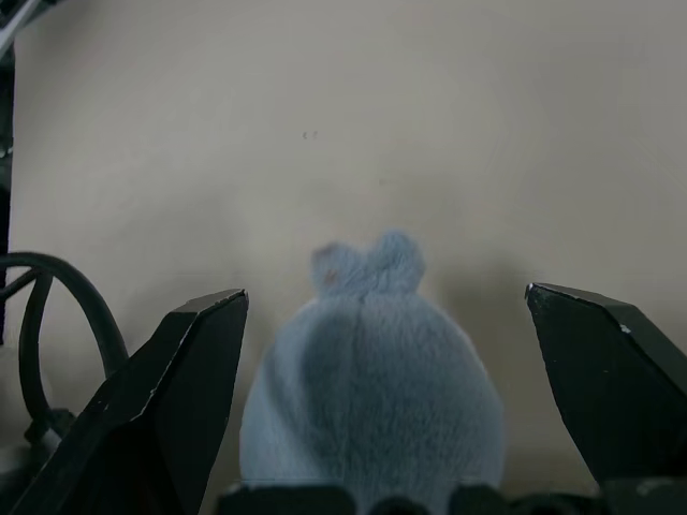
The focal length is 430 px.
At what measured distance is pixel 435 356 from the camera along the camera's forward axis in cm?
9.6

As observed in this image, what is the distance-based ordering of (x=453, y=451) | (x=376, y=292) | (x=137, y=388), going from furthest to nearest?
(x=376, y=292)
(x=453, y=451)
(x=137, y=388)

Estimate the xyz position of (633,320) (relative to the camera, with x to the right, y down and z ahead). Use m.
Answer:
(0.053, 0.011, 0.074)

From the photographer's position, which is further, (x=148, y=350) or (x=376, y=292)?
(x=376, y=292)

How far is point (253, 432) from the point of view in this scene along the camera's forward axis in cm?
11.0

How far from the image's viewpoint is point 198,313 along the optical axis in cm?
7.9

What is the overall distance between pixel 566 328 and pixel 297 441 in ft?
0.202

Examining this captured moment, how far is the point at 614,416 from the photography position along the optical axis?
2.88 inches

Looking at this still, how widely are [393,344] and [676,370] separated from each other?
5.0cm

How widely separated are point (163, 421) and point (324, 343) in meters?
0.044

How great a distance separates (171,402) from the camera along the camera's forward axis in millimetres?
64

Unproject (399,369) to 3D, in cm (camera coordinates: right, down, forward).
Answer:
(1.3, 2.4, 9.1)

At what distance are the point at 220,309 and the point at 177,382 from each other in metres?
0.021

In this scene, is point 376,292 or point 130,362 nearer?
point 130,362

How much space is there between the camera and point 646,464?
2.64 inches

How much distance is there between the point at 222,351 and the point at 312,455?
2.9cm

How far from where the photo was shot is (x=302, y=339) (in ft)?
0.337

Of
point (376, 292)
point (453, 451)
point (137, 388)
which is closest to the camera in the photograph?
point (137, 388)

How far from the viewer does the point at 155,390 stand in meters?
0.062

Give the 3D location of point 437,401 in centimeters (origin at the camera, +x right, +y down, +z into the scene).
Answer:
(2.1, 3.1, 9.1)

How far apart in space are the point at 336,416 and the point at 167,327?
0.128 ft

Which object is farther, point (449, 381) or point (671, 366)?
point (449, 381)

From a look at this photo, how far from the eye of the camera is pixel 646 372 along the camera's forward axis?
0.066 m
